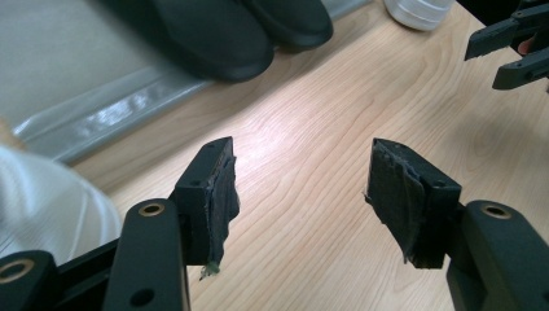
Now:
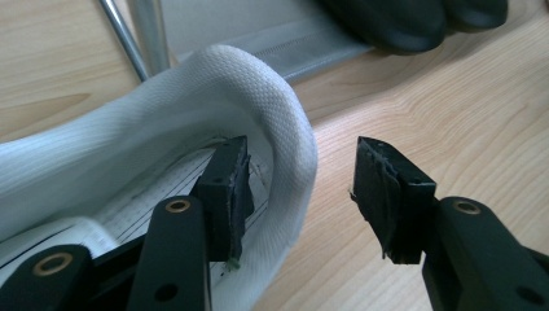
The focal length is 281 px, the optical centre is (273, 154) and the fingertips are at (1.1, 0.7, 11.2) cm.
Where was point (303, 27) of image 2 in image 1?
[144, 75]
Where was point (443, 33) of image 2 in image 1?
[271, 57]
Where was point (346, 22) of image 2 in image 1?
[182, 64]
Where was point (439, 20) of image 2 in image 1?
[265, 47]
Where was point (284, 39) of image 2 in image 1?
[124, 90]
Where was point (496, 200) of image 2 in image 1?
[347, 189]
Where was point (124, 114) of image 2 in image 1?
out of view
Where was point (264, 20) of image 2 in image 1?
[106, 75]
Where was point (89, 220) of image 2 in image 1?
out of view
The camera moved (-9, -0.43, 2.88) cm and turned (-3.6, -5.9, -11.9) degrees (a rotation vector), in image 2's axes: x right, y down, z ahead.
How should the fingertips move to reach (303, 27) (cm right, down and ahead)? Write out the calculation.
In image 1: (144, 75)
Lens distortion: small
With the camera's turn undone = (144, 75) rotated by (3.6, 5.9, 11.9) degrees = (195, 37)
Disparity in x = 195 - 303 = -108 px
Pixels from centre = 195 - 273 = -78 px
Depth = (focal length · move right - pixels from centre · move ahead) / disparity = (281 · (-9) - (-78) · 2.88) / (-108) = (-2529 - (-224.64)) / (-108) = -2304.36 / (-108) = 21.3 cm
Right of the camera = (x - centre x) · depth / focal length = (303 - 273) · 21.3 / 281 = 2.3 cm
Down from the camera = (y - centre y) · depth / focal length = (27 - 154) · 21.3 / 281 = -9.6 cm
From the fingertips = (right, down, depth) - fingertips = (2.3, -9.6, 21.3) - (1.1, 0.7, 11.2) = (1.2, -10.3, 10.1) cm
Would the fingertips close on that exact spot? no
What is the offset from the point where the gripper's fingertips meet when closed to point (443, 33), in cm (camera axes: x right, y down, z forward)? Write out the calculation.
In image 1: (271, 57)
Lens distortion: small
With the camera's turn undone = (271, 57) rotated by (3.6, 5.9, 11.9) degrees = (323, 41)
Disparity in x = 323 - 443 = -120 px
Pixels from centre = 323 - 273 = 50 px
Depth = (focal length · move right - pixels from centre · move ahead) / disparity = (281 · (-9) - 50 · 2.88) / (-120) = (-2529 - 144) / (-120) = -2673 / (-120) = 22.3 cm
Right of the camera ≈ 13.7 cm
Down from the camera ≈ -9.7 cm
From the fingertips = (right, down, depth) - fingertips = (13.7, -9.7, 22.3) - (1.1, 0.7, 11.2) = (12.6, -10.4, 11.1) cm
Would the fingertips close on that exact spot? no
